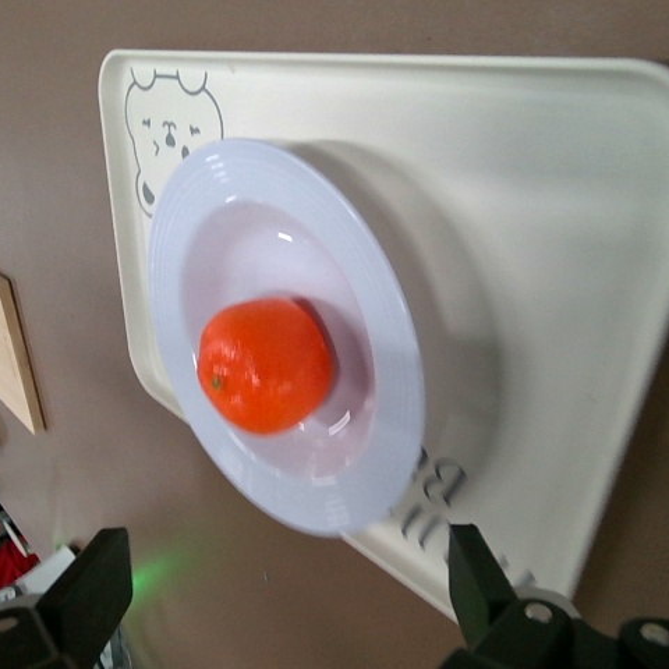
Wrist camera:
### i need the depth for the orange
Use metres. Just the number.
0.276

### Tell me the distance from the camera to the plate. Use metres. Just the number.
0.229

### Can the hand, opened 0.04 m, get around the orange? Yes or no?
No.

